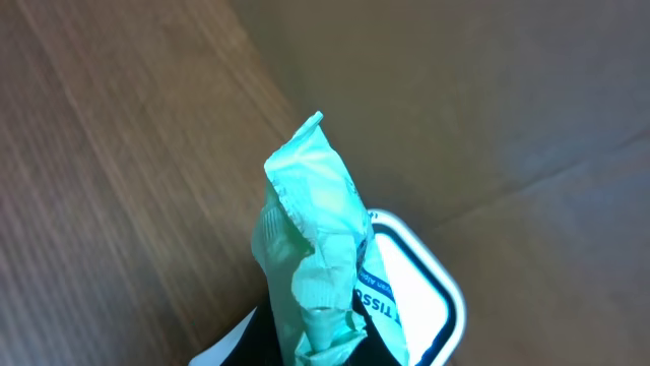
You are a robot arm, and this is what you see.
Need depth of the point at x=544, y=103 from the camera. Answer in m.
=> approx. 0.177 metres
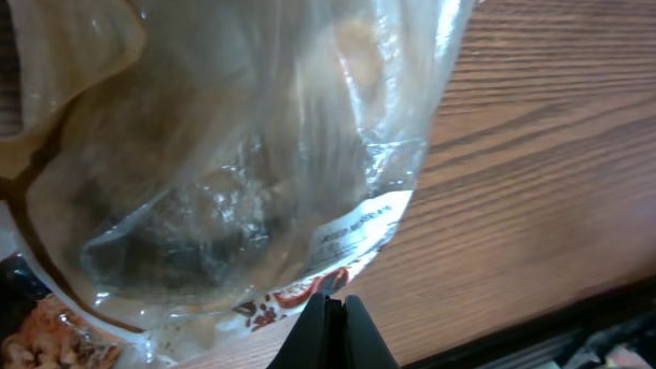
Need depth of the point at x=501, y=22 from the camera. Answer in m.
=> approx. 0.114 metres
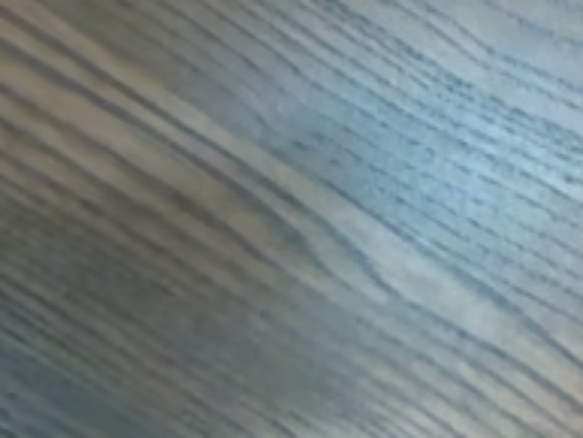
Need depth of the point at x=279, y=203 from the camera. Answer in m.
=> approx. 0.240 metres
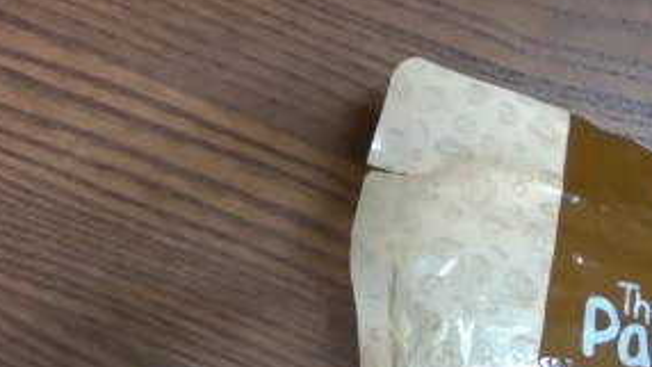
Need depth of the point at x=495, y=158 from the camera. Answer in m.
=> approx. 0.163 metres
